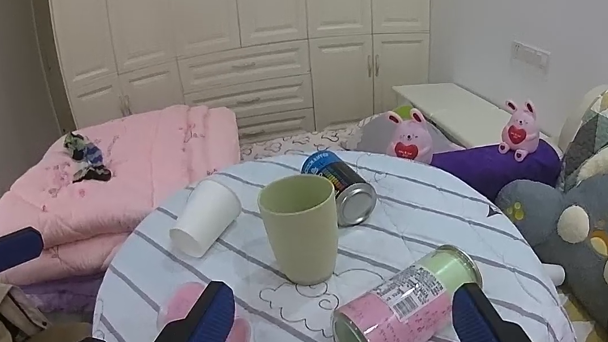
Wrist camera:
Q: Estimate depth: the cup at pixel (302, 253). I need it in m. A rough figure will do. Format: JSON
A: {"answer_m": 0.35}
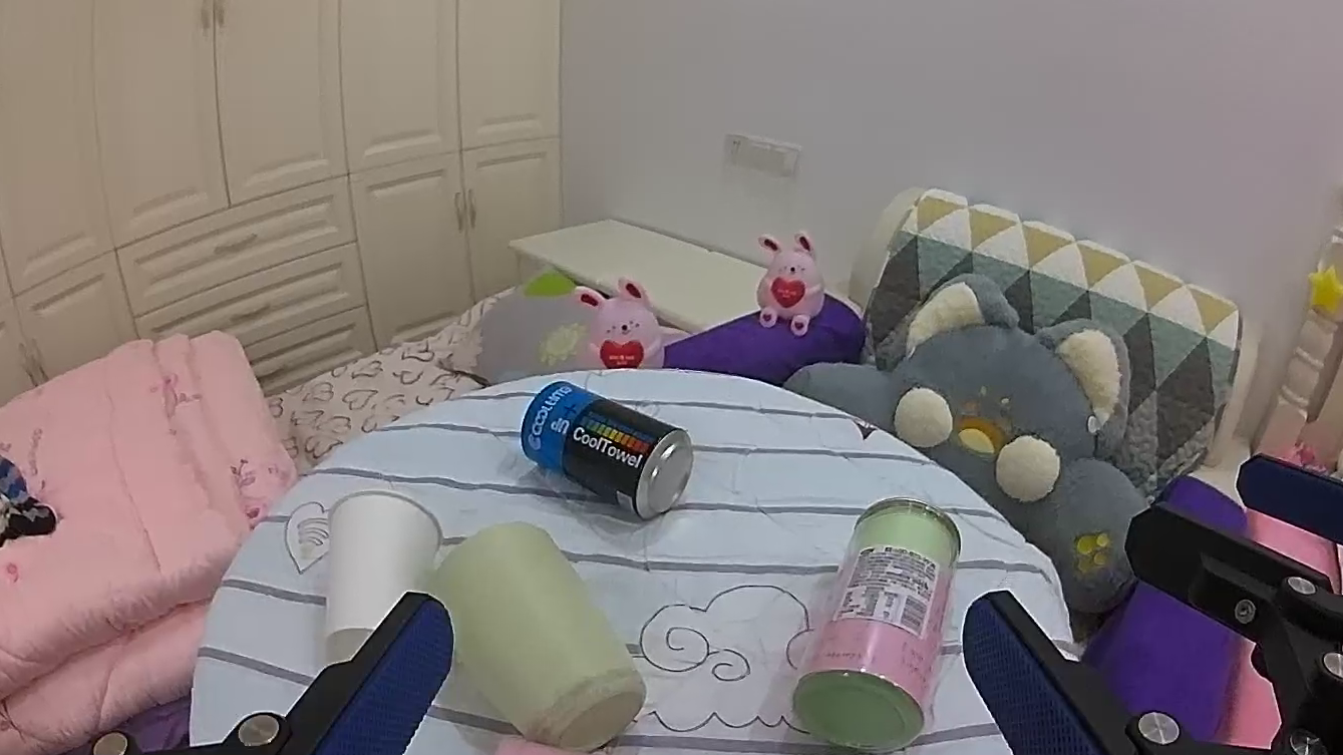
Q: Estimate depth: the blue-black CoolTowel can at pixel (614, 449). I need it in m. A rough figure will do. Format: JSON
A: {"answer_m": 0.40}
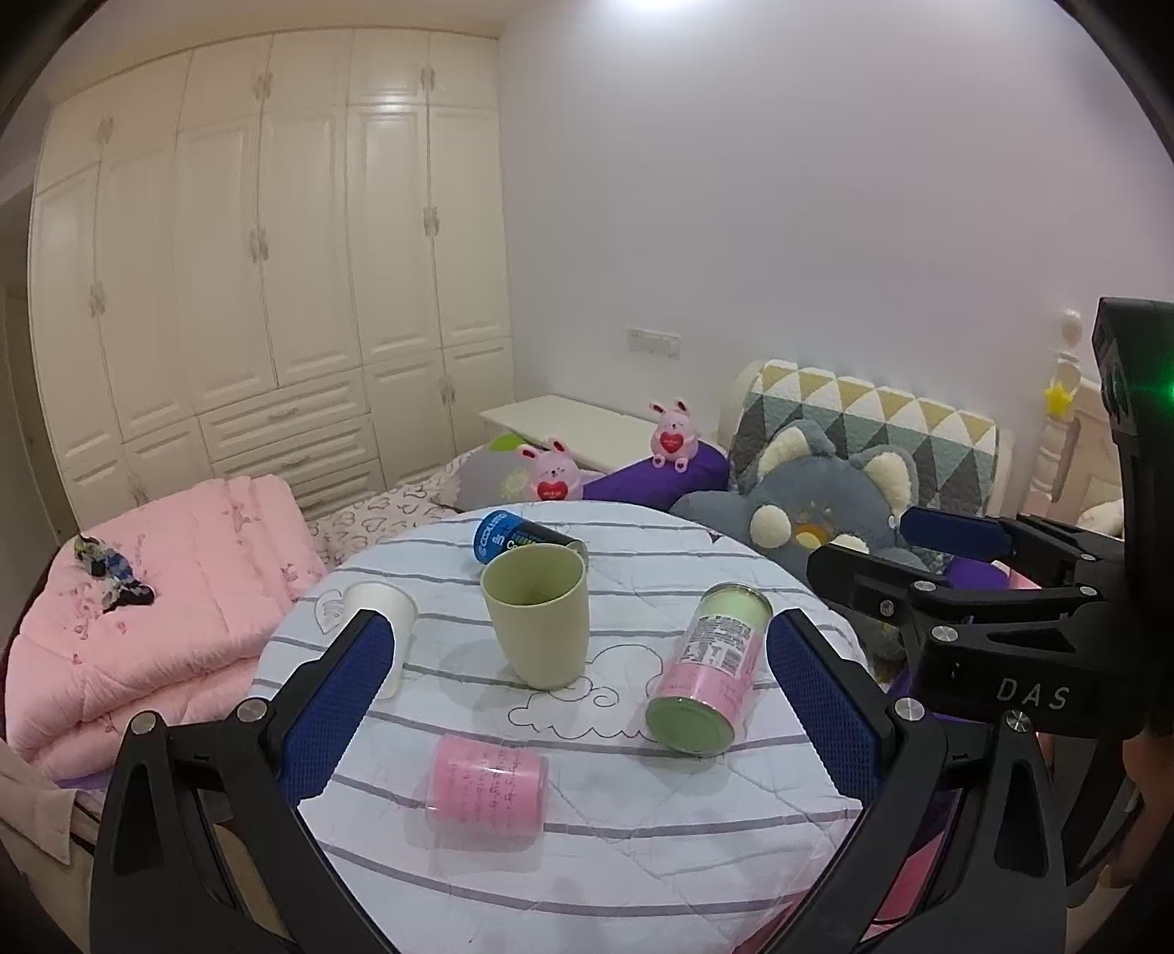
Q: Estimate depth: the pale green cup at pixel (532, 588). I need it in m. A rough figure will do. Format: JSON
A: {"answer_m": 0.36}
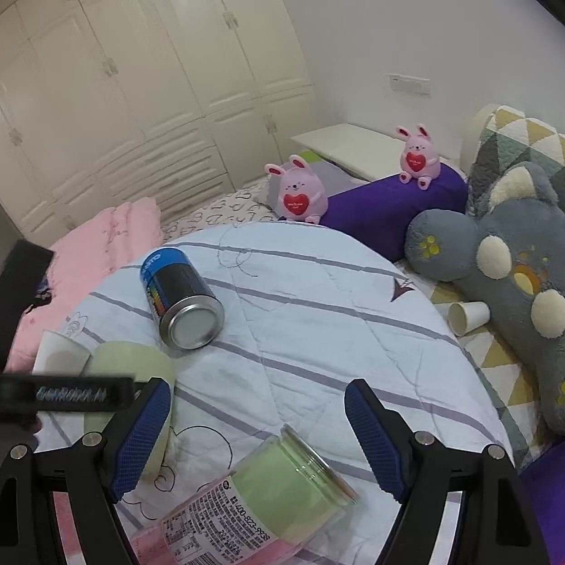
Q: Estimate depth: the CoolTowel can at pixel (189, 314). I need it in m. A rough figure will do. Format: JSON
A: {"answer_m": 0.24}
